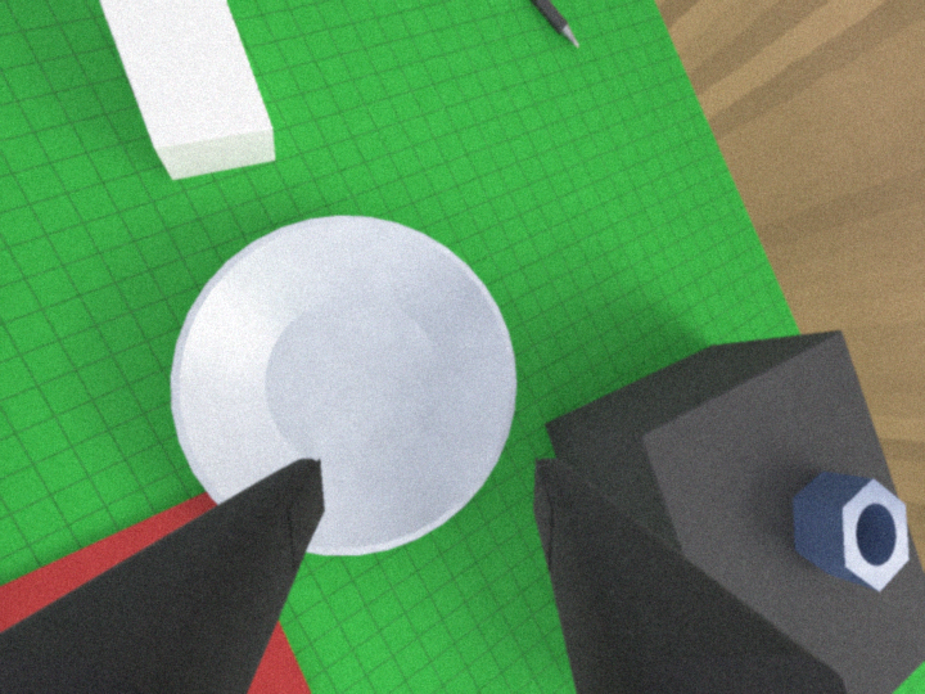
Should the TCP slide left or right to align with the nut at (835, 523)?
right

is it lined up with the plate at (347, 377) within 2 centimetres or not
no

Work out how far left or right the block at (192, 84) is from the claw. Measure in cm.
left by 9.6 centimetres

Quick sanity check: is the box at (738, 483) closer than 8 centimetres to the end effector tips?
no

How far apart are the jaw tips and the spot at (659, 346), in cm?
20.0 centimetres

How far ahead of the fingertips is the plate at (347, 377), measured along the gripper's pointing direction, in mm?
86 millimetres

